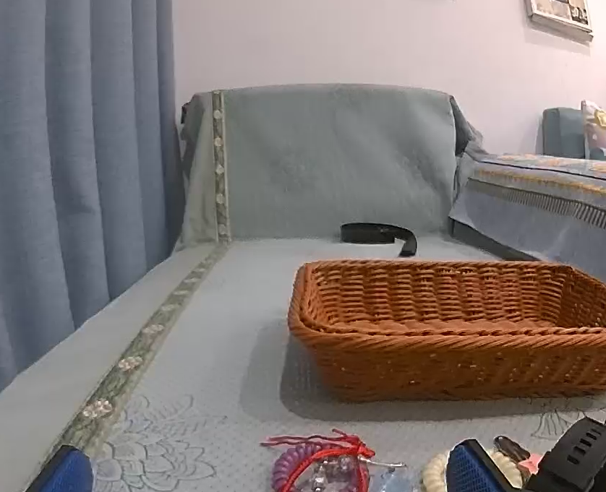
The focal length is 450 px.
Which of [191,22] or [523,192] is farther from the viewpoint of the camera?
[191,22]

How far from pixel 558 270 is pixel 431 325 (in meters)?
0.160

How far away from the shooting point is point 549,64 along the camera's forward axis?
1385 mm

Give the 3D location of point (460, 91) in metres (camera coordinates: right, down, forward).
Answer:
(0.536, -0.545, 1.399)

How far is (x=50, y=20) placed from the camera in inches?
24.11

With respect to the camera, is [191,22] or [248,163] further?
[191,22]

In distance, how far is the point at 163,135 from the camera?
4.114ft

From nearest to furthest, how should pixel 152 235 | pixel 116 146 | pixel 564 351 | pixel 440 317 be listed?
pixel 564 351, pixel 440 317, pixel 116 146, pixel 152 235

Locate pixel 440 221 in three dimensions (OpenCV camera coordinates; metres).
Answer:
(0.385, -0.078, 1.219)

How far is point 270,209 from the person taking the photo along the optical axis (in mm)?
1214

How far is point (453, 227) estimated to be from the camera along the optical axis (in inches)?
47.54

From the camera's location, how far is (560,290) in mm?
410

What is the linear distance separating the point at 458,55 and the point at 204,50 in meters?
0.846

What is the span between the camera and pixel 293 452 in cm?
22.9

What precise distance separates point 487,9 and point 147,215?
1349mm

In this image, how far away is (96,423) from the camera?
0.909 feet

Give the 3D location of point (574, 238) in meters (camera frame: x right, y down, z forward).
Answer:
(0.463, -0.032, 0.662)

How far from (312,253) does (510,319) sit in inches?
21.71

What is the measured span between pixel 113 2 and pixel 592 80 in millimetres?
1638

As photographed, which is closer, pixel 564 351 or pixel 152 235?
pixel 564 351

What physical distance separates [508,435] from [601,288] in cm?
19.7

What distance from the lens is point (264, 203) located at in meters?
1.216

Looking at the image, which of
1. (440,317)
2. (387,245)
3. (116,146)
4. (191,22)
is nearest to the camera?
(440,317)
